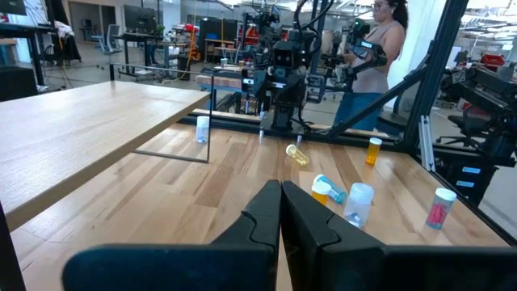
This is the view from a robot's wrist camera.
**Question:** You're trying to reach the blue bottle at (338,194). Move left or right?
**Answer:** The blue bottle at (338,194)? right.

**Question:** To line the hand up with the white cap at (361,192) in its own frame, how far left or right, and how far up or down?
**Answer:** Move the gripper 135 mm right and 134 mm down.

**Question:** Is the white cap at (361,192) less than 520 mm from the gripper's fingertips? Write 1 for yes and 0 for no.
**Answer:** 1

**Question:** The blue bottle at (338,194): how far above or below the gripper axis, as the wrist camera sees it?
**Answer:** Roughly 177 mm down.

